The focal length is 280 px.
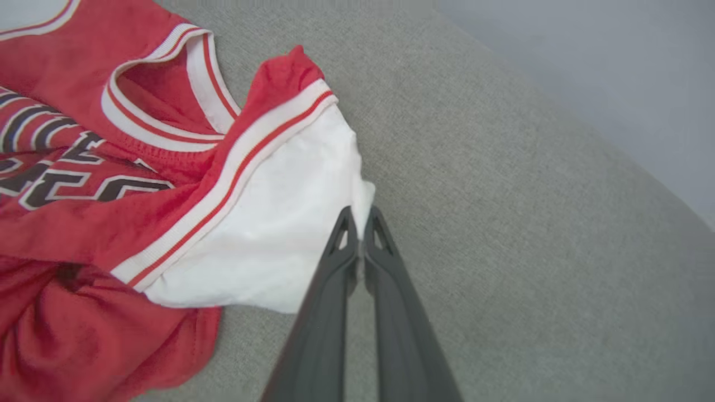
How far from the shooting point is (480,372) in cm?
17.7

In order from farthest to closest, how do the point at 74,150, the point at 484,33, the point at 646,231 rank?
the point at 484,33 > the point at 646,231 > the point at 74,150

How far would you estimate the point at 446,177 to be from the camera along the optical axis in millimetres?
200

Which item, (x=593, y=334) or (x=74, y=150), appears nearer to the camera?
(x=74, y=150)

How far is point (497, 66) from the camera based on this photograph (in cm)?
23.8

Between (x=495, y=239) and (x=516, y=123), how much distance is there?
10.3 centimetres

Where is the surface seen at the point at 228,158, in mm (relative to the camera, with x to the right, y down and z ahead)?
(-74, -23, 158)

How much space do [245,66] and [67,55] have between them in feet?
0.376

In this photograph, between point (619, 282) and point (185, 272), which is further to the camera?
point (619, 282)

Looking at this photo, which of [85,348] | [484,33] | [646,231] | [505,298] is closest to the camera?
[85,348]

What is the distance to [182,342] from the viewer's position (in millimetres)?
144

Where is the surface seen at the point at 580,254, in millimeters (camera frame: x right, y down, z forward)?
(175, 44, 205)

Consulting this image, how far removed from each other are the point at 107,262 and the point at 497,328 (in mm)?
239

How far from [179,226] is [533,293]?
23.6 centimetres

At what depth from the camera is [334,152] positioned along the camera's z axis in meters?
0.154

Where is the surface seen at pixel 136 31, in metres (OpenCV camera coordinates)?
(-0.157, -0.120, 0.186)

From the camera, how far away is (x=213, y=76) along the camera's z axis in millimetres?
190

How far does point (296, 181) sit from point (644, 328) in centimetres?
29.3

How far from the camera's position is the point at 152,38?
187 mm

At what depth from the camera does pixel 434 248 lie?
0.614 ft

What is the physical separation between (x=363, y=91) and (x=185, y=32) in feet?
0.443

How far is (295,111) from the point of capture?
0.162 meters
